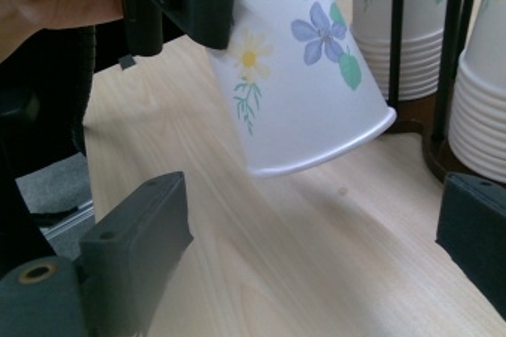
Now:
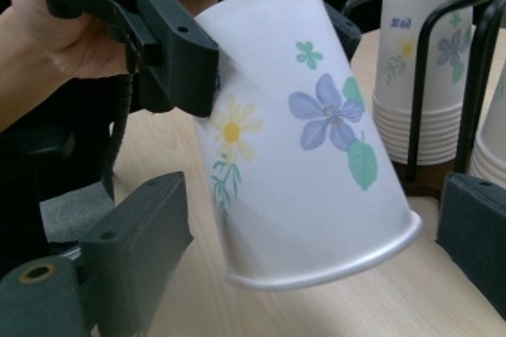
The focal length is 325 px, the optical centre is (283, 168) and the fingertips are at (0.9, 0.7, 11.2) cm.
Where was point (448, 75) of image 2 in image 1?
out of view
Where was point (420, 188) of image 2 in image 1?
[402, 124]
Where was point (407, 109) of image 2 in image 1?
[385, 38]
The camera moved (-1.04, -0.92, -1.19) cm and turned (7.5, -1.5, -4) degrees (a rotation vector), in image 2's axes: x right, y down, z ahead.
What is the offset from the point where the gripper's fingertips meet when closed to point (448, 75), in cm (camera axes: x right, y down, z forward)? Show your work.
Match in image 1: out of view, so can't triangulate
Estimated depth ≈ 21.2 cm
Right of the camera = (x − centre x) × depth / focal length = (448 − 283) × 21.2 / 325 = 10.8 cm
Down from the camera = (y − centre y) × depth / focal length = (75 − 168) × 21.2 / 325 = -6.1 cm
Offset = (right, down, depth) − fingertips = (10.8, -6.1, 21.2) − (0.9, 0.7, 11.2) = (9.9, -6.8, 10.0) cm
Would the fingertips close on that exact spot? no
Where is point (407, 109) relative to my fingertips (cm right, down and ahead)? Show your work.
Match in image 1: (385, 38)
Lens distortion: small
Without the rotation = (385, 38) rotated by (-7.5, 1.5, 4) degrees = (397, 92)
Parallax in y = 92 − 109 = -17 px
Pixels from centre = 92 − 168 = -76 px
Depth = (focal length × move down − pixels from centre × move ahead) / parallax = (325 × (-0.92) − (-76) × (-1.19)) / (-17) = (-299 − 90.44) / (-17) = -389.44 / (-17) = 22.9 cm
Right of the camera = (x − centre x) × depth / focal length = (407 − 283) × 22.9 / 325 = 8.7 cm
Down from the camera = (y − centre y) × depth / focal length = (109 − 168) × 22.9 / 325 = -4.2 cm
Offset = (right, down, depth) − fingertips = (8.7, -4.2, 22.9) − (0.9, 0.7, 11.2) = (7.8, -4.9, 11.7) cm
Would the fingertips close on that exact spot? no
